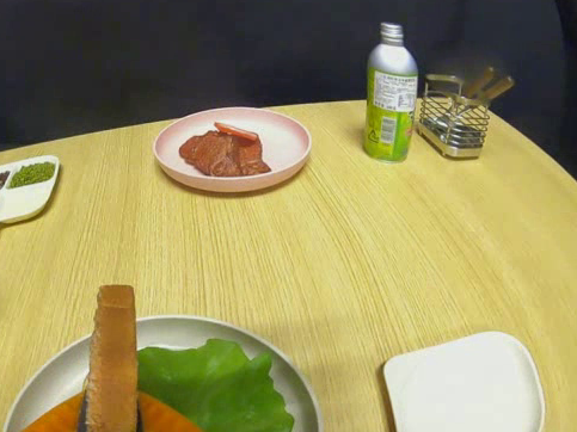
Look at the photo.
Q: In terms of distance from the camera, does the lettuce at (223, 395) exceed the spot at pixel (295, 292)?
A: No
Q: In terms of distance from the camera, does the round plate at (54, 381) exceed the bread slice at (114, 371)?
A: Yes
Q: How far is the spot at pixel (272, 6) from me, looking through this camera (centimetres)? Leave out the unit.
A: 60.2
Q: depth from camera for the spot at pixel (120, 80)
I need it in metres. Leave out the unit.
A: 0.637
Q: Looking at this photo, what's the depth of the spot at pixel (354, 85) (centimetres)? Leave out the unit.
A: 73.2
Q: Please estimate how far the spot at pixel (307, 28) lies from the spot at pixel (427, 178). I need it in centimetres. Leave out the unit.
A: 37.2
